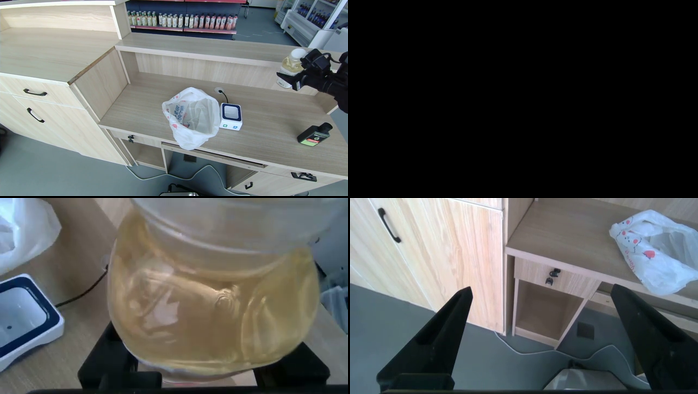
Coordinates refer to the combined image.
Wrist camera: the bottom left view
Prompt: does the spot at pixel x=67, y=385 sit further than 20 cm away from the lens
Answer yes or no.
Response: yes

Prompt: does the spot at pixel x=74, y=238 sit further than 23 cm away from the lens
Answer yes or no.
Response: yes

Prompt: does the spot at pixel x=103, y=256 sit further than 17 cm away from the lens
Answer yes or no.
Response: yes

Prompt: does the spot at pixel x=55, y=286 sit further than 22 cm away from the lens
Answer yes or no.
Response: yes

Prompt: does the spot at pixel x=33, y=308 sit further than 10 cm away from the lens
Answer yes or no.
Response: yes

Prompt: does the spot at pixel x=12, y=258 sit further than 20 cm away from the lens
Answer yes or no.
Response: yes

